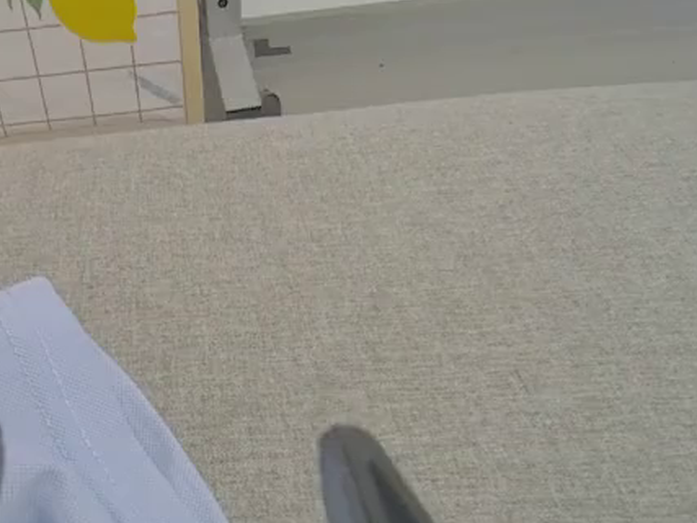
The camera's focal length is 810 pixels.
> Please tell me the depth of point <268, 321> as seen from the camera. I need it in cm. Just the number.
24.2
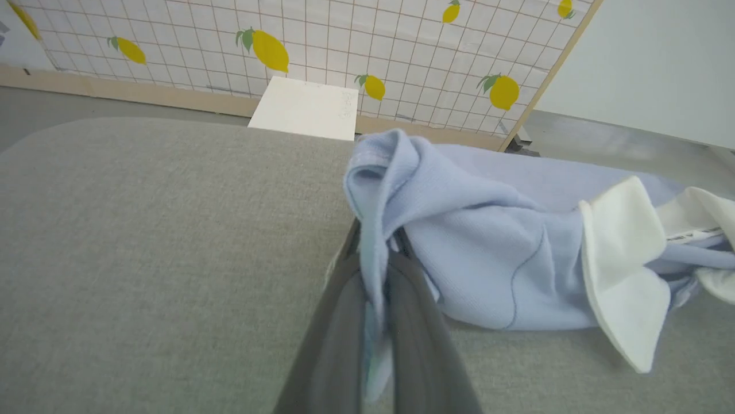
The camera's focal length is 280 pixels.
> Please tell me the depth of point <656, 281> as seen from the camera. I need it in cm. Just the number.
16.6
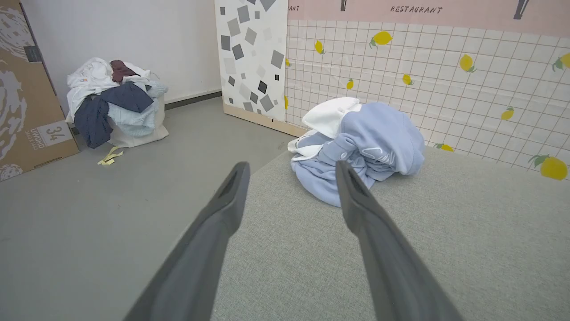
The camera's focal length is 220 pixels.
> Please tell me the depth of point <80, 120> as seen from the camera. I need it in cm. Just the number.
101.2
